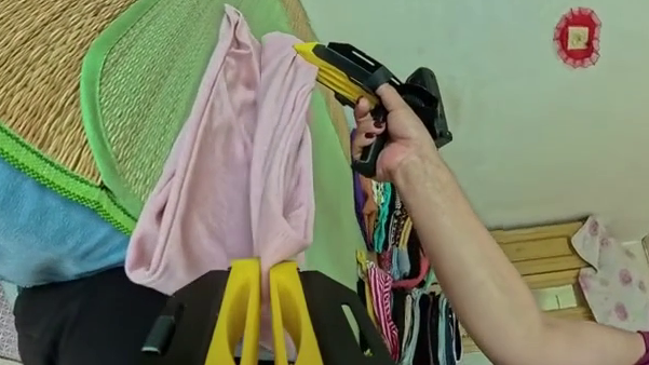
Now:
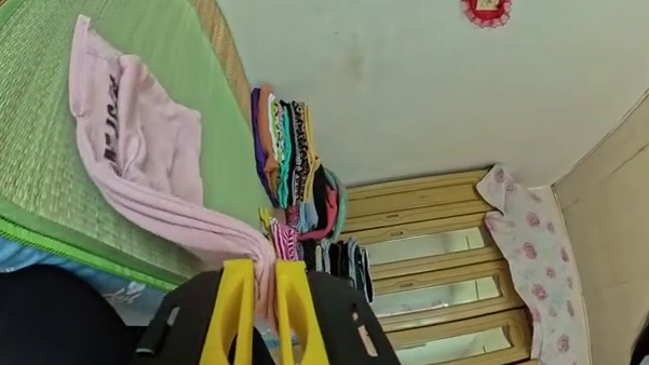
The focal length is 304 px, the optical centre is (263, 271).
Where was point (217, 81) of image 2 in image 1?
[324, 118]
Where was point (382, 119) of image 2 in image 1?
[480, 165]
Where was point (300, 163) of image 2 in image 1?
[399, 207]
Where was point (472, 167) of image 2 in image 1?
[567, 219]
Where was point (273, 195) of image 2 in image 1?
[369, 238]
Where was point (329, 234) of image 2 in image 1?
[421, 284]
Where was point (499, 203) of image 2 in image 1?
[593, 259]
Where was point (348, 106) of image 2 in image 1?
[446, 151]
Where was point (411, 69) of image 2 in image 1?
[509, 113]
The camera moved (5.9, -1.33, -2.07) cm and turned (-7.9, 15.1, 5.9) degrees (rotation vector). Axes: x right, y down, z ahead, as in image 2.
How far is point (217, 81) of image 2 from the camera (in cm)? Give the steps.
Same point in image 1: (324, 118)
Lens distortion: too large to triangulate
Estimated depth ≈ 94.6 cm
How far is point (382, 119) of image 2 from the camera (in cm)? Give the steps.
Same point in image 1: (480, 165)
Lens distortion: too large to triangulate
Estimated depth ≈ 183.2 cm
